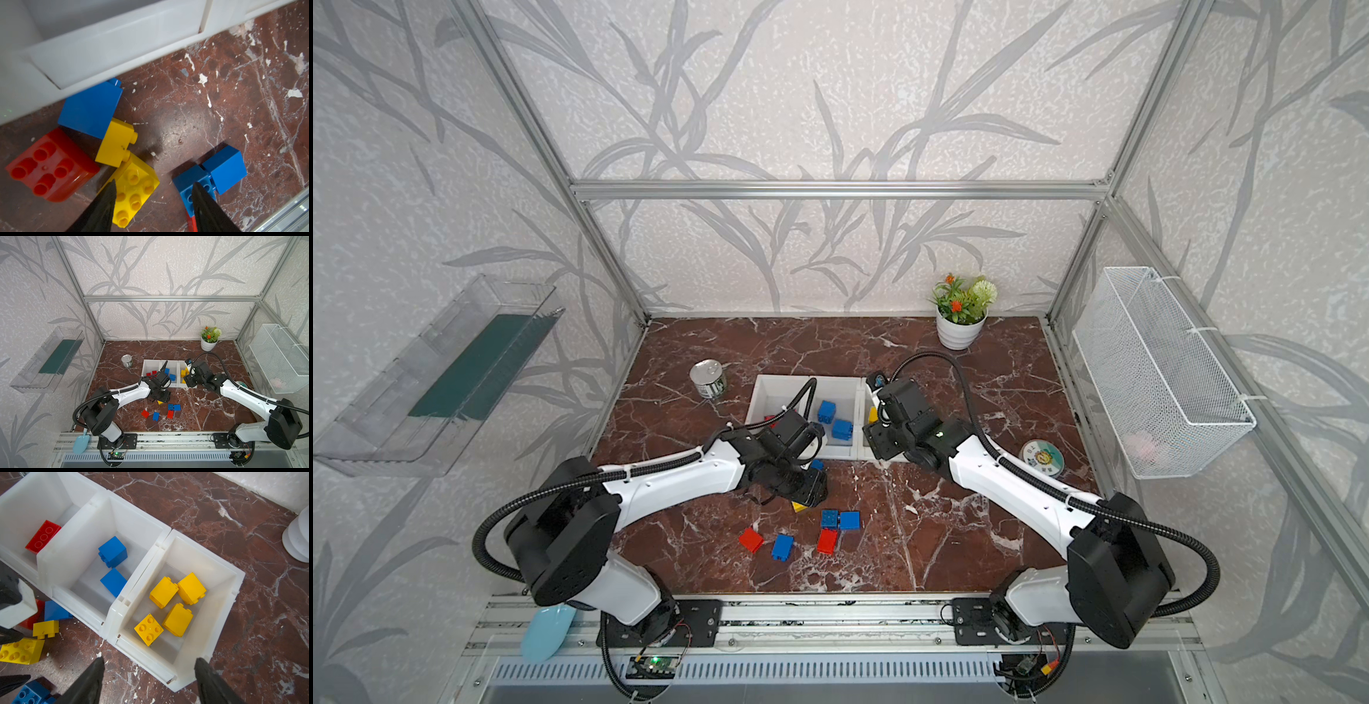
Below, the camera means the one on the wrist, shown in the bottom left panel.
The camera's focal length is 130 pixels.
In gripper-forward terms, how far away is the bins @ (165, 531) from the tips? Roughly is fine.
=> 6 inches
Where is the bins @ (165, 531) left-right relative to the gripper fingers, and how far? Roughly is fine.
=> right 1 inch
